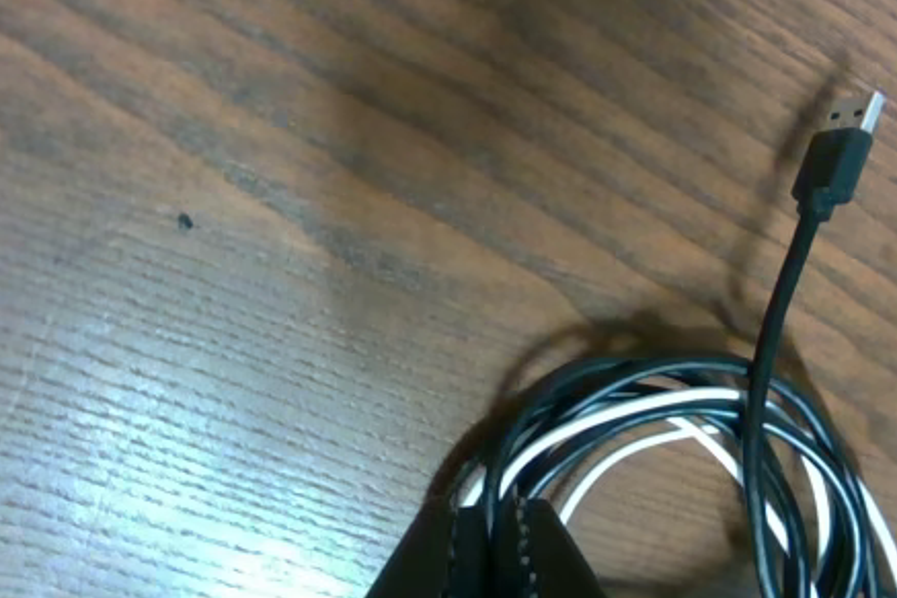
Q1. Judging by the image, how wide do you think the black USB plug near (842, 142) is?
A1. 1.4 centimeters

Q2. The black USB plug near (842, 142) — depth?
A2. 16.2 centimeters

